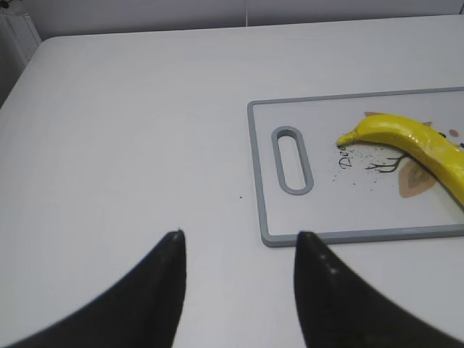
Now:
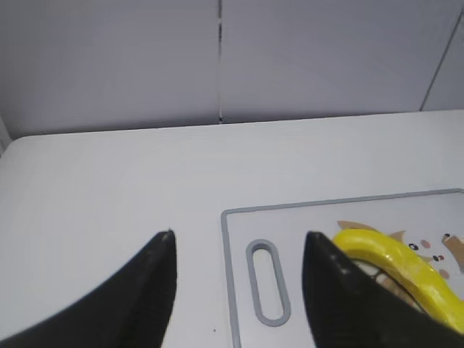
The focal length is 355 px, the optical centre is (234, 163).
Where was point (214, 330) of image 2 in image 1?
[240, 197]
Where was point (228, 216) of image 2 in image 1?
[254, 107]
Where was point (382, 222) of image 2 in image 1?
[410, 114]
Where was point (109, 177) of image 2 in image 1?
[139, 73]
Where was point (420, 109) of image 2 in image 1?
[460, 13]
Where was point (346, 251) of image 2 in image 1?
[371, 135]
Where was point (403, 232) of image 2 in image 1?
[431, 122]
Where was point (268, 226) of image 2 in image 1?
[294, 116]
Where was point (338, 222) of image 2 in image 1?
[365, 113]
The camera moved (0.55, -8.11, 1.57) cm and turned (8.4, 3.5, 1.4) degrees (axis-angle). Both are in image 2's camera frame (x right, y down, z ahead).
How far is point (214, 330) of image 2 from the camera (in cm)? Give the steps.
Match in image 1: (240, 197)
Lens distortion: small
Without the rotation = (240, 197) rotated by (-8.4, -3.5, -1.4) degrees = (220, 251)
Disparity in y = 251 - 330 = -79 px
Pixels from centre = 251 - 163 = 88 px
Depth = (focal length × move down - pixels from centre × move ahead) / disparity = (355 × (-8.11) - 88 × 1.57) / (-79) = (-2879.05 - 138.16) / (-79) = -3017.21 / (-79) = 38.2 cm
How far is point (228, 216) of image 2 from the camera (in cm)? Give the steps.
Match in image 1: (254, 107)
Lens distortion: small
Without the rotation = (254, 107) rotated by (-8.4, -3.5, -1.4) degrees = (231, 159)
Disparity in y = 159 - 216 = -57 px
Pixels from centre = 159 - 163 = -4 px
Depth = (focal length × move down - pixels from centre × move ahead) / disparity = (355 × (-8.11) - (-4) × 1.57) / (-57) = (-2879.05 - (-6.28)) / (-57) = -2872.77 / (-57) = 50.4 cm
